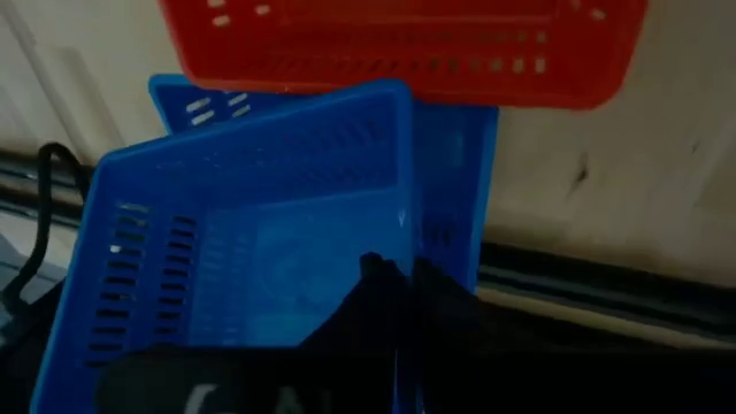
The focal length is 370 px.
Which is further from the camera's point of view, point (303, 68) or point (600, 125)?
point (600, 125)

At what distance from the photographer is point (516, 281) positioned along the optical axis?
0.233m

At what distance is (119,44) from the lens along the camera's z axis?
0.233 m

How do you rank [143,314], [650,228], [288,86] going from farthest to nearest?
[650,228] → [143,314] → [288,86]

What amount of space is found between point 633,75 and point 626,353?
16.8 cm

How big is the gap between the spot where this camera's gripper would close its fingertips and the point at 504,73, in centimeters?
7.8

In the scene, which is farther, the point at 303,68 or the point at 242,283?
the point at 242,283

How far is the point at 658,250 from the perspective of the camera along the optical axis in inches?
8.06

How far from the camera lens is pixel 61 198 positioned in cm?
34.5

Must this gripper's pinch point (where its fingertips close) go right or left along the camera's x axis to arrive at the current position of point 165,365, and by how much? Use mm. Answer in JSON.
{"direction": "left", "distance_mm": 29}

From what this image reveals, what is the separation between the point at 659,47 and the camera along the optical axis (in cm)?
15.1

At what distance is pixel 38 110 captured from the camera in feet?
0.975

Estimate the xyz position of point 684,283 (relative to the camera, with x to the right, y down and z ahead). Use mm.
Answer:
(175, 41, 206)

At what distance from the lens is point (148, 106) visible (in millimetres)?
257

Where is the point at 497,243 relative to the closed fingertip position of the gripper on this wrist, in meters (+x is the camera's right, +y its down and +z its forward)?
(0.070, 0.002, 0.127)

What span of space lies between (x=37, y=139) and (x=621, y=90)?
433 mm

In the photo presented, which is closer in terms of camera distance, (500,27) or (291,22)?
(500,27)

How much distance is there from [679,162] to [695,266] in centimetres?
6.9

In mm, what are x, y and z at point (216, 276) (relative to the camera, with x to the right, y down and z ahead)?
(-75, 32, 181)

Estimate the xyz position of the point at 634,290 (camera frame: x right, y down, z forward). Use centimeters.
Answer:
(15.1, 4.6, 21.1)

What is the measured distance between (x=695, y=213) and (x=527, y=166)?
0.281ft

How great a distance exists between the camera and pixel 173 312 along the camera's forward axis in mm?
176

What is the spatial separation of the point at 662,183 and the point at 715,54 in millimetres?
61

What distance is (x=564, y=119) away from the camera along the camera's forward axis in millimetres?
179

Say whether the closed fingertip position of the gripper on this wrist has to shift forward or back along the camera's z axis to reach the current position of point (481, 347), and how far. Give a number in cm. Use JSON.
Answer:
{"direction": "back", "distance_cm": 5.2}

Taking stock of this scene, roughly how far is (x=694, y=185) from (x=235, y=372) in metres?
0.226

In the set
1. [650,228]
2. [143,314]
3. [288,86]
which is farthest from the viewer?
[650,228]
